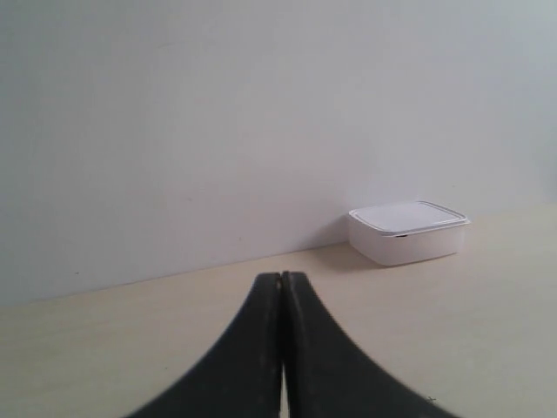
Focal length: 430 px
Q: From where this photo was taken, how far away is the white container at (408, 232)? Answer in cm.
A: 68.7 cm.
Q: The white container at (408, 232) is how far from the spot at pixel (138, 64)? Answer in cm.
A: 47.8 cm.
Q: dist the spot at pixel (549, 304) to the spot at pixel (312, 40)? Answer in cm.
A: 50.9 cm.
